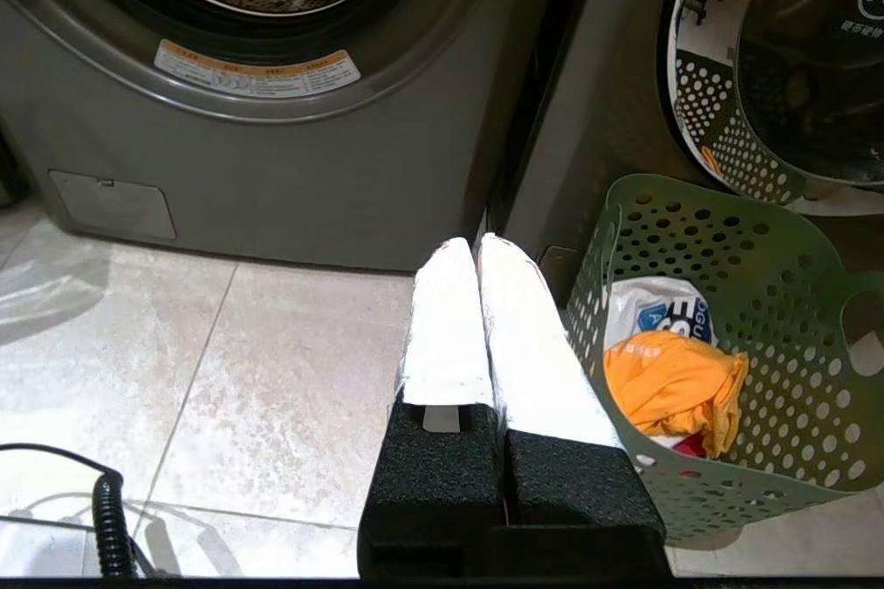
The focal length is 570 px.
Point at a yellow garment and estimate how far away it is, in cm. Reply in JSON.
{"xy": [673, 377], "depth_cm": 71.6}
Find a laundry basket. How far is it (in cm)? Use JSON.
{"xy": [681, 230], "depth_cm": 75.9}
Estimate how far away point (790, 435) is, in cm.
66.5
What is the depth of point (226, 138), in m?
0.724
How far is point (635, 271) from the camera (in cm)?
82.8
